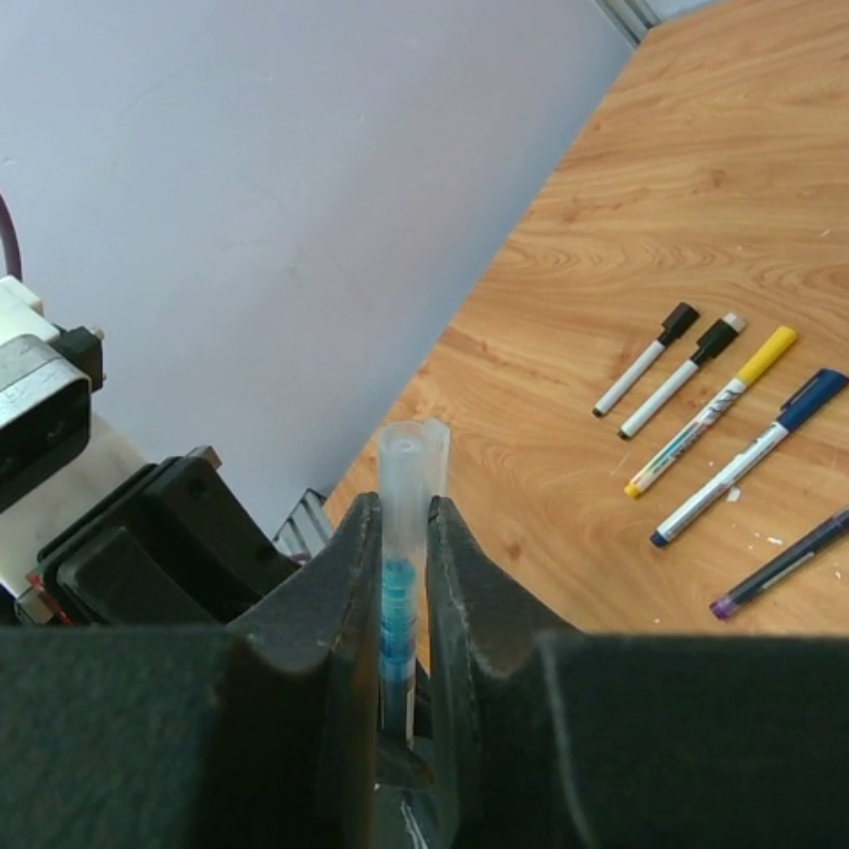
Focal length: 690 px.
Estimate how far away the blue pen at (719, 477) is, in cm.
38.2
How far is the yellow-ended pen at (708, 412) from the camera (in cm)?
42.1
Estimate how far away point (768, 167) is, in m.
0.527
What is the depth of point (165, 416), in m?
0.800
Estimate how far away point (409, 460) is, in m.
0.139
